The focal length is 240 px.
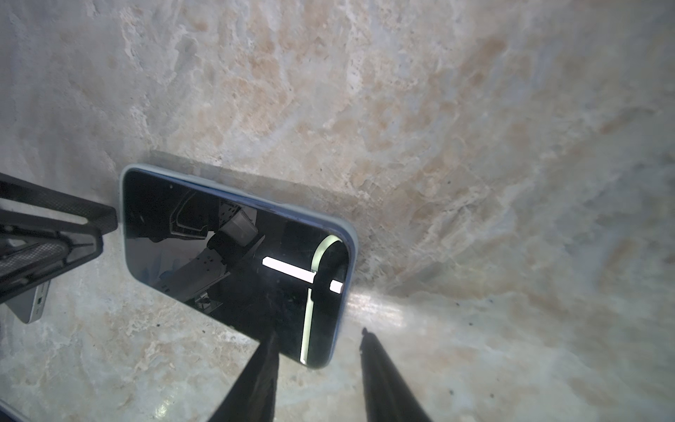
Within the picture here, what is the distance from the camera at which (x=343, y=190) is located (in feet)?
0.388

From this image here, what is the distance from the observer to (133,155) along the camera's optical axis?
0.510 feet

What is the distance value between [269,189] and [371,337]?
8.4 centimetres

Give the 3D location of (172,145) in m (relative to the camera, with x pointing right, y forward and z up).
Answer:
(-0.090, 0.145, 0.038)

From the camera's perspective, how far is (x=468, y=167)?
10.1 cm

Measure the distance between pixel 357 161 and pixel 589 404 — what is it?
0.140 meters

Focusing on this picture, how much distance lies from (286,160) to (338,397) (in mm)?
131

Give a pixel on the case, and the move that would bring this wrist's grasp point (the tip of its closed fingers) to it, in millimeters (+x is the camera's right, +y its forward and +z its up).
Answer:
(352,241), offset (17, 22, 37)

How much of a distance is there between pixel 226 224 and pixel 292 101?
69 mm

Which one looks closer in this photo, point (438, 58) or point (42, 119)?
point (438, 58)

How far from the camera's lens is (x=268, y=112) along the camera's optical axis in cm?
12.3

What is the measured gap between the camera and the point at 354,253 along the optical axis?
117 mm

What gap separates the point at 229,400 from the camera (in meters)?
0.063

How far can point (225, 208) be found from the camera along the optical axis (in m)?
0.125

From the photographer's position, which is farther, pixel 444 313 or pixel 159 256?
pixel 159 256

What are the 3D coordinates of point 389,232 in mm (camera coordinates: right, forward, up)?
(34, 115, -10)

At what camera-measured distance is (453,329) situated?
0.370 ft

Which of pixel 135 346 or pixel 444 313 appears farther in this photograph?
pixel 135 346
